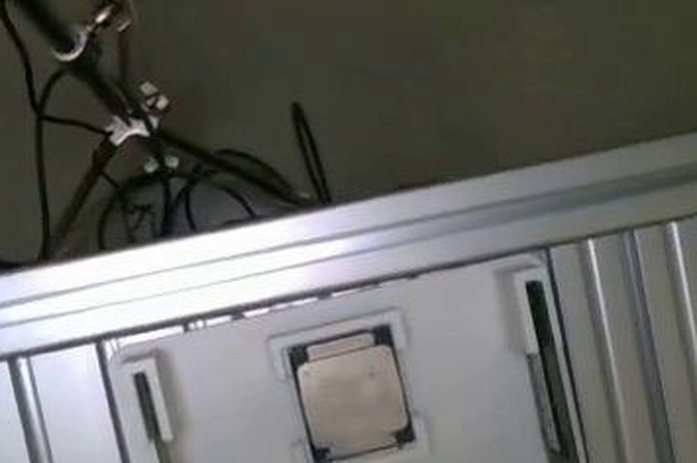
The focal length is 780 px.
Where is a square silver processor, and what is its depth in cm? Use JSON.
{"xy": [348, 381], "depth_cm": 32.4}
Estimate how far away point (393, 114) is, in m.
1.198
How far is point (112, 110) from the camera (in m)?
0.736
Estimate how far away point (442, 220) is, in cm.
34.9
